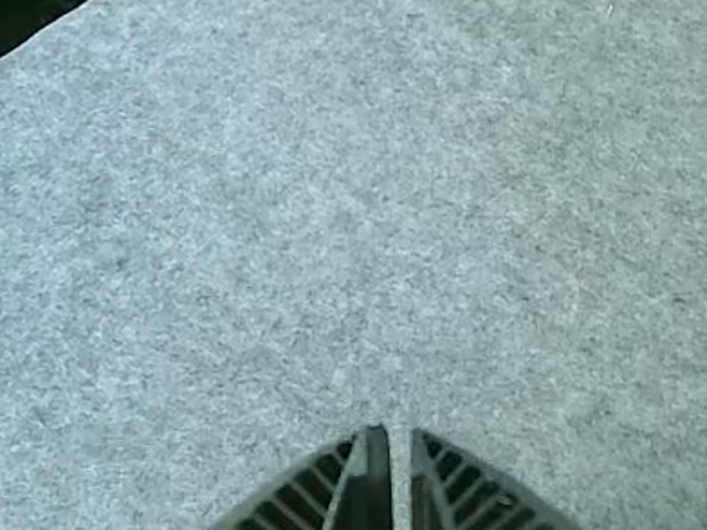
From where the camera sits, does the spot at 156,22 lie nearer than the spot at 40,466? (Y/N)
N.

Is the spot at 383,287 nearer than 71 cm to the camera or not? (Y/N)
Y.

Next, the distance between the spot at 597,181 and the spot at 383,287.
Approx. 10.7 cm.

What's the 3D distance the spot at 314,260 to the spot at 156,22?
Approx. 15.7 cm.

Is the camera more than 19 cm away from the spot at 435,197? (Y/N)
Y.

